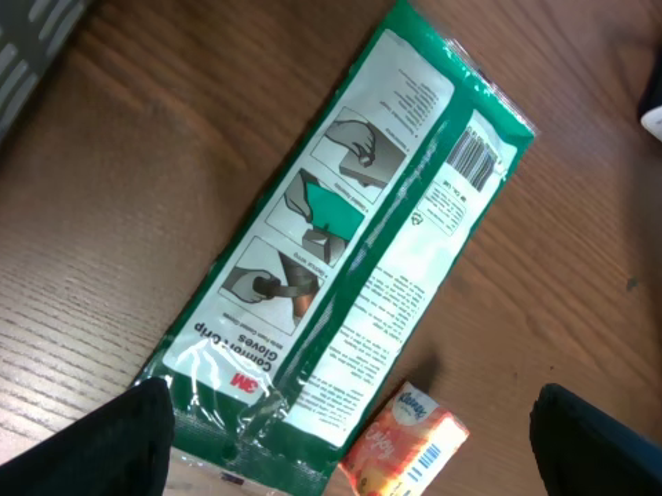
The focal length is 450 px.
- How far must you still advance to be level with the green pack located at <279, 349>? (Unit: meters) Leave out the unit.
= 0.142
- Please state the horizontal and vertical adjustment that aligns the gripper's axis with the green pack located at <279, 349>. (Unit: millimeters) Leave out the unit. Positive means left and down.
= 45, 99
